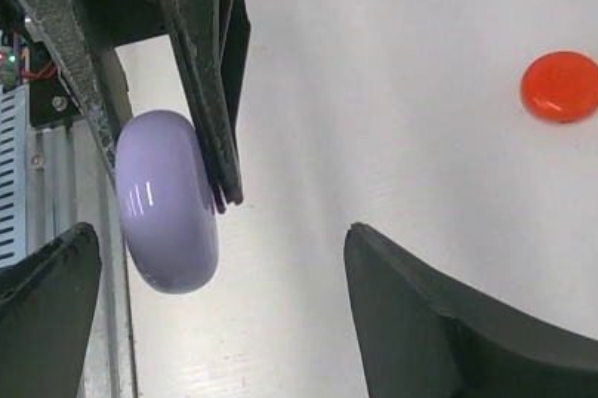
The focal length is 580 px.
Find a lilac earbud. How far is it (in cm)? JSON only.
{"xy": [165, 199], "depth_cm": 13.9}
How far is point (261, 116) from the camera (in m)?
0.455
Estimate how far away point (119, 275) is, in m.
0.452
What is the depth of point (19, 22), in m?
0.479
